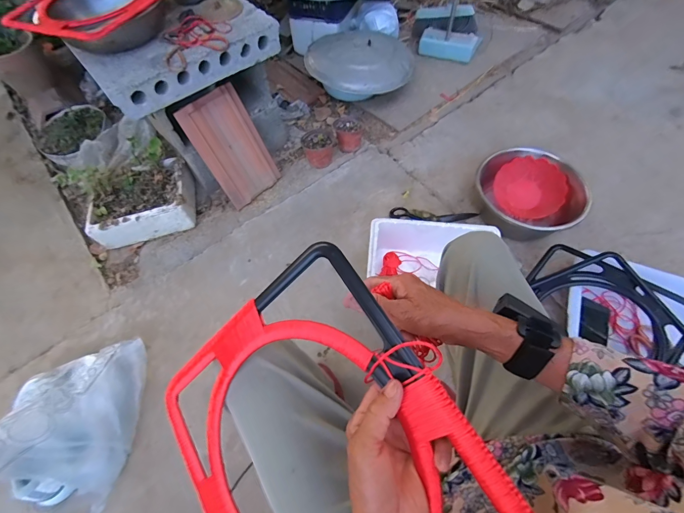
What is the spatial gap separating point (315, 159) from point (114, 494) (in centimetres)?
107.2

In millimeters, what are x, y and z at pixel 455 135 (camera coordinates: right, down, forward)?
(448, -476, 1282)

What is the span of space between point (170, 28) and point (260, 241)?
650 mm

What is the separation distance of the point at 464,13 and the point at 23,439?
2.001 metres

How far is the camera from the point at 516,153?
1057mm

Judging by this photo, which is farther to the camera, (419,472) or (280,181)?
(280,181)

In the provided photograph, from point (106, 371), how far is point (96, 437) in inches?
5.18

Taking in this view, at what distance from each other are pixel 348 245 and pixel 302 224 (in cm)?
16.6

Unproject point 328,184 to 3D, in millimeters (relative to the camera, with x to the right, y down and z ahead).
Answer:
(-47, -255, 1144)

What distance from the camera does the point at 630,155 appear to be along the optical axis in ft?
3.910

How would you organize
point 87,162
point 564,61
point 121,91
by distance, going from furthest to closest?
1. point 564,61
2. point 87,162
3. point 121,91

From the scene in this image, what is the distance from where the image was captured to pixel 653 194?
1.111 metres

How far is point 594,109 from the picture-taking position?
54.12 inches

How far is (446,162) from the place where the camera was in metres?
1.206

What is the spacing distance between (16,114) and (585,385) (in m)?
2.131

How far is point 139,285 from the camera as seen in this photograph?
999mm

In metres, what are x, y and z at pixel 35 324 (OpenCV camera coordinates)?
(-0.886, 0.197, 0.939)

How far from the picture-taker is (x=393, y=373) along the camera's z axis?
0.289 metres

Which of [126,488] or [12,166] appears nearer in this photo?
[126,488]

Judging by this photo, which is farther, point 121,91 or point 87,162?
point 87,162

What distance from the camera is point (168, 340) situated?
88.2cm

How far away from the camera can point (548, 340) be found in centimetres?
30.0

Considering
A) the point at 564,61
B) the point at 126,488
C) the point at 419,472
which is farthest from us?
the point at 564,61
